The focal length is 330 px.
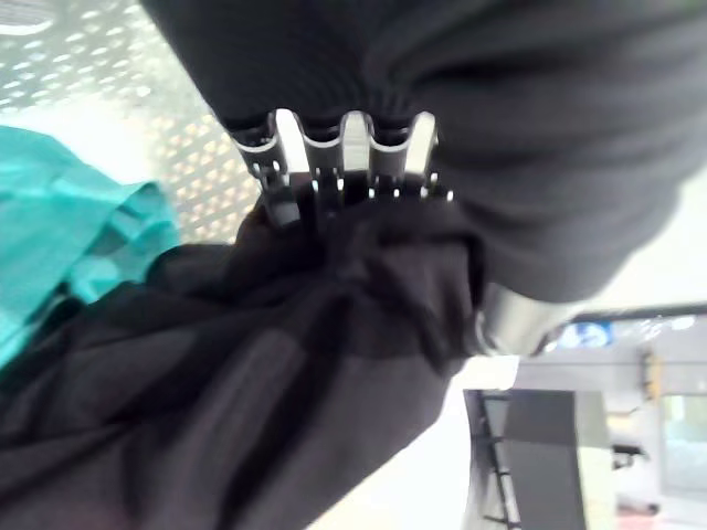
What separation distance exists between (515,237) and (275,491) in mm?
81

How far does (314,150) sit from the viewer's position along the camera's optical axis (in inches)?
4.16

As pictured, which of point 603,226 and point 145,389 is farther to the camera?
point 145,389

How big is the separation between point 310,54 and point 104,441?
0.10 meters

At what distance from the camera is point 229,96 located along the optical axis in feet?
0.25

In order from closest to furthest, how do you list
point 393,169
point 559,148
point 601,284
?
point 559,148 → point 601,284 → point 393,169

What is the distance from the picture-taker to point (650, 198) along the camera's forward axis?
5.8cm

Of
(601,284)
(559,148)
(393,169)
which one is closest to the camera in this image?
(559,148)

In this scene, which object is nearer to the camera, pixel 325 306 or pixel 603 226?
pixel 603 226

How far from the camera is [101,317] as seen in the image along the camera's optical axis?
0.397ft

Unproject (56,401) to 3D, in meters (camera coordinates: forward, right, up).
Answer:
(0.096, -0.088, -0.036)

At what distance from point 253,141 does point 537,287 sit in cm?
8.9

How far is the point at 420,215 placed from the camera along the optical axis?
0.318 feet

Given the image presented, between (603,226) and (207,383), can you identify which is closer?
(603,226)

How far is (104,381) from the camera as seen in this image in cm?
9.7

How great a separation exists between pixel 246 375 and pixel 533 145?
0.08 m

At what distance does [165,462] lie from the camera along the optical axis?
0.261ft

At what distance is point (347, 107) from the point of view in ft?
0.24

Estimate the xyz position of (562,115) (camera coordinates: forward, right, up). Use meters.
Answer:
(0.048, 0.028, 0.023)

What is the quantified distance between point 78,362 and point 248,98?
9.0 centimetres

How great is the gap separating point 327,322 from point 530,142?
0.07m

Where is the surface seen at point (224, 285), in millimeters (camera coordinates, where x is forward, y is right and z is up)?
(119, -49, -4)

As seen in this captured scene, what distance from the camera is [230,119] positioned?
0.280ft
